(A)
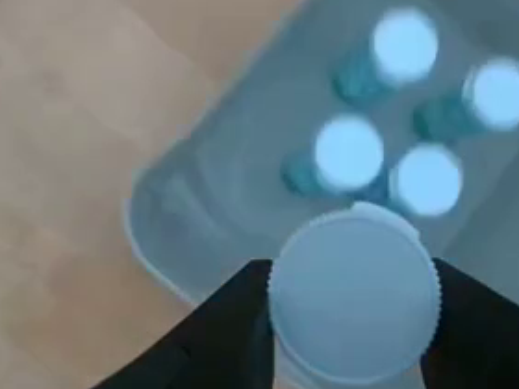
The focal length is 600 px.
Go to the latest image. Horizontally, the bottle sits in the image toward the right.
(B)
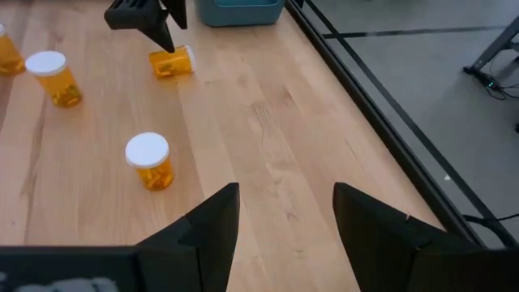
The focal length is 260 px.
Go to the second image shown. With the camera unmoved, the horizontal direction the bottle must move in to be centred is right.
